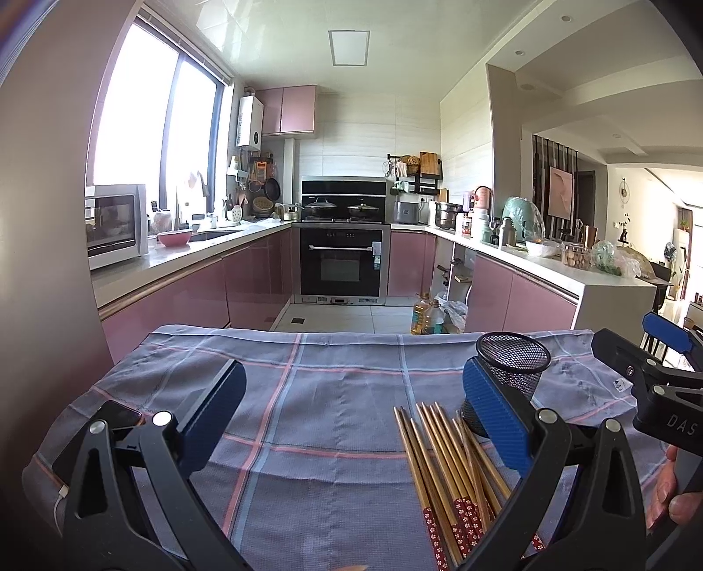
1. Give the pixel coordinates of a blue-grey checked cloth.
x=330, y=395
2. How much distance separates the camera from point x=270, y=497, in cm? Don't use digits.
Seventeen centimetres
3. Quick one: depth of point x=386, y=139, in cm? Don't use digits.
Two hundred sixty-three centimetres
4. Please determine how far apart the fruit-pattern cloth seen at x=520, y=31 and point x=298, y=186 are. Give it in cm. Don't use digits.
Not visible
